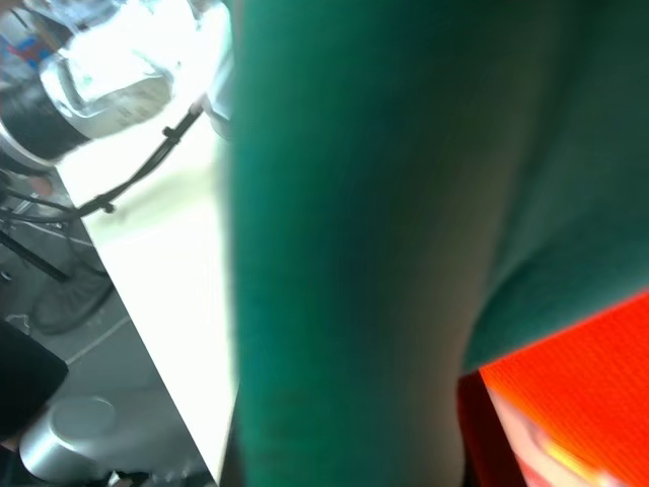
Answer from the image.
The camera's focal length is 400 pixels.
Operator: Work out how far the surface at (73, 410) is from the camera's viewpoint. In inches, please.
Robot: 14.4
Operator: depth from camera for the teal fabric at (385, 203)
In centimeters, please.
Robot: 6.5
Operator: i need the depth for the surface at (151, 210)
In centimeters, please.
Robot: 35.8
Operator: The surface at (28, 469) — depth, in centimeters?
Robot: 33.8
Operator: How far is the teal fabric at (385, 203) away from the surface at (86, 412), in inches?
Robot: 16.3
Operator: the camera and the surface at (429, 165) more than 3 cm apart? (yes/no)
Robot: Yes
